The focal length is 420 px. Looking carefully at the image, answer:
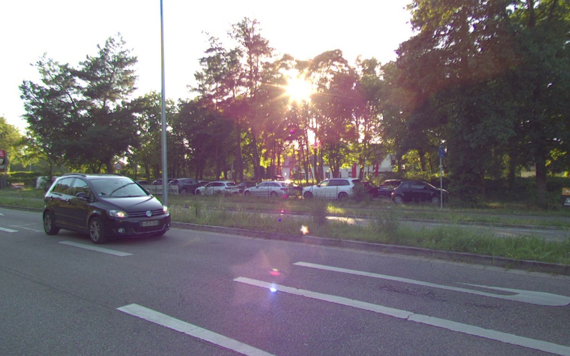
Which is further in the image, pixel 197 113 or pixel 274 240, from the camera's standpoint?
pixel 197 113

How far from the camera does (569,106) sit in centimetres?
2003

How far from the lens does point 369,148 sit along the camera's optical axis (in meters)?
48.1

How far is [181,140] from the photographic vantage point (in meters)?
58.2

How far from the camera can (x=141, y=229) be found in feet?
32.0

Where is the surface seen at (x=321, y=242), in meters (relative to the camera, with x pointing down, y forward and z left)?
(1.35, 9.01, -0.79)

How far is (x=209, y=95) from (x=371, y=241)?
155 feet

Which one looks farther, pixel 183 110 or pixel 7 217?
pixel 183 110

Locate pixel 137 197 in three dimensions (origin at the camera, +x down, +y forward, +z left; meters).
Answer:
(0.47, 10.41, 3.67)

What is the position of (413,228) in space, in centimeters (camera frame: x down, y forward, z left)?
(108, 921, -281)

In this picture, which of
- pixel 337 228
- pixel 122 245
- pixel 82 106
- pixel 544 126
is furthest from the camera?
pixel 82 106

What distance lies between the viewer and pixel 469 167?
2439 centimetres

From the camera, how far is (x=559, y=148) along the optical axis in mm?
20894

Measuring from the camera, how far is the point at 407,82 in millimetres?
20869

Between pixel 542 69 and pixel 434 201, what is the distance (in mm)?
9716

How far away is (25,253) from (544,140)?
70.9ft

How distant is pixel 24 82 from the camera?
3537cm

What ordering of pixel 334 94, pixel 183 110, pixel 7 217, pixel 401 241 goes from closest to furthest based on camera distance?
1. pixel 401 241
2. pixel 7 217
3. pixel 334 94
4. pixel 183 110

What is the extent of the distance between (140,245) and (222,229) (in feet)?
7.62

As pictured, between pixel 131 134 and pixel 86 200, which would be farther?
pixel 131 134

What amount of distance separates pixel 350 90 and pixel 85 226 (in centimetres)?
4155

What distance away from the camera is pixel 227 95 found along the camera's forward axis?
1931 inches

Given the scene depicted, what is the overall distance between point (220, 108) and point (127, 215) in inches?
1932
